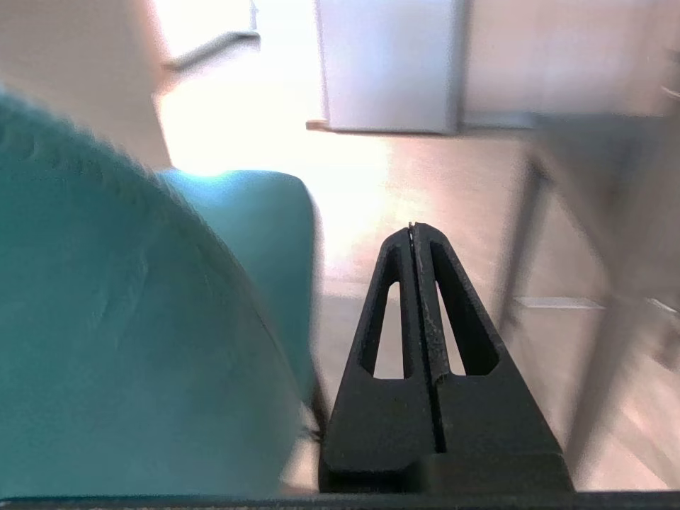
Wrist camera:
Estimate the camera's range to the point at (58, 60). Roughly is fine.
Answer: I'd say 0.8 m.
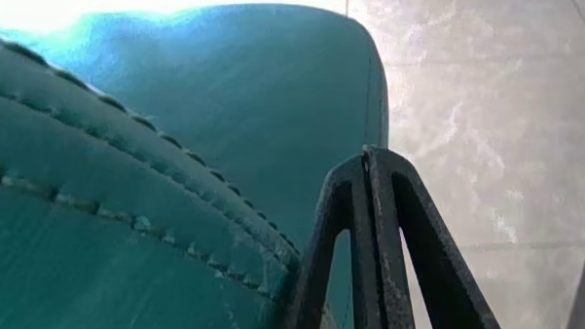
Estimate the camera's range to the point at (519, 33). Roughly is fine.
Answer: I'd say 1.6 m.
